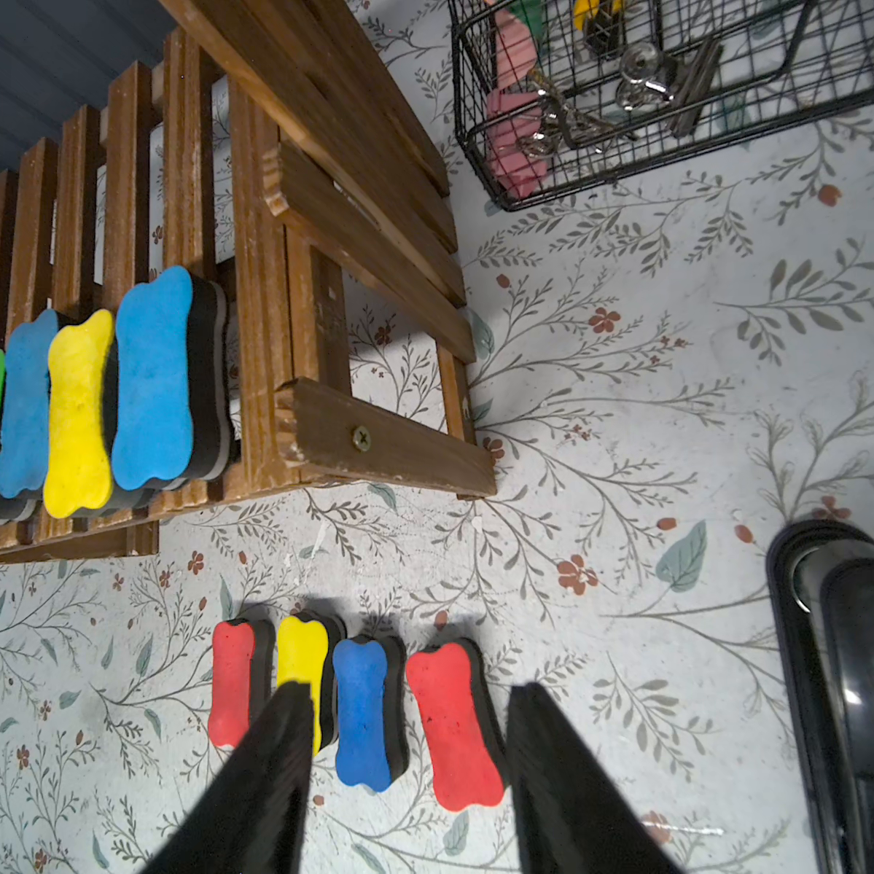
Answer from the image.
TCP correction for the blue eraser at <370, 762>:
0.025 m to the left / 0.184 m down.
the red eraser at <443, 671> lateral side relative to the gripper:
Right.
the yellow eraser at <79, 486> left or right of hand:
Left.
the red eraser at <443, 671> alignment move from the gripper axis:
0.014 m to the right / 0.134 m down.
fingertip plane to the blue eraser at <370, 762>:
0.101 m.
